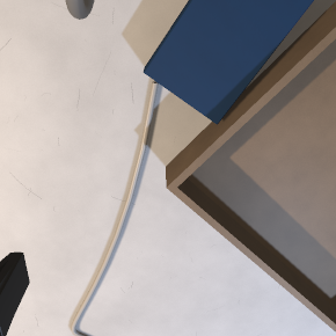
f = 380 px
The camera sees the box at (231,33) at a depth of 25.6 cm.
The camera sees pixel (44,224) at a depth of 34.2 cm.
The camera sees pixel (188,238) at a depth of 35.1 cm.
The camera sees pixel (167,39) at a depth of 25.7 cm.
